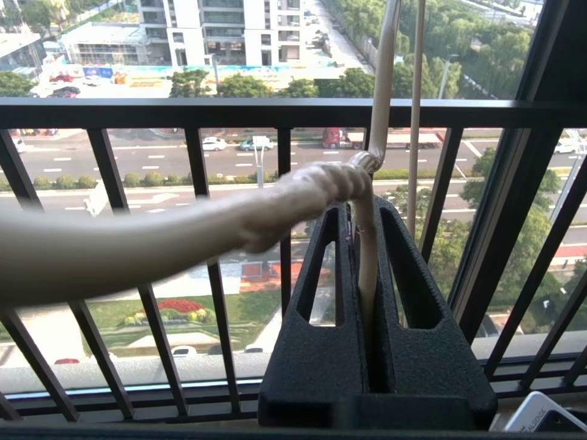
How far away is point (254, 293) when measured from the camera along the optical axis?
69.0 cm

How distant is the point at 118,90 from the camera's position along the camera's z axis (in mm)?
523

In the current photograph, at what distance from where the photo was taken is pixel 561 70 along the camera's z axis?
1.642 feet

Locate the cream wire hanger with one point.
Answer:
(378, 91)

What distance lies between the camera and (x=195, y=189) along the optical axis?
549mm

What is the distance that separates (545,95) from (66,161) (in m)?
0.639

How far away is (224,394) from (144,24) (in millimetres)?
683

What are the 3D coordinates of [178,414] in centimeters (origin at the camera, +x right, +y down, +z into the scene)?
(-22.4, 39.0, 80.7)

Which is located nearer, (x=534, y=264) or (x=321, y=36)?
(x=321, y=36)

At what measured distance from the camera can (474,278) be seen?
698 millimetres

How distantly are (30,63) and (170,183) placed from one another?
20.8cm

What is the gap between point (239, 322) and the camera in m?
0.732

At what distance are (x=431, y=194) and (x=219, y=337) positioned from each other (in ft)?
1.508

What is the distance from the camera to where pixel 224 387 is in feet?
2.739

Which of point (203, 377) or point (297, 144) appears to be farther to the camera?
point (203, 377)

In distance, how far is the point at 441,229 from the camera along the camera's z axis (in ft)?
2.126

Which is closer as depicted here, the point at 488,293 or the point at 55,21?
the point at 55,21

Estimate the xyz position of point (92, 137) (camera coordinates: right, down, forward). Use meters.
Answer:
(-0.239, -0.099, 0.500)
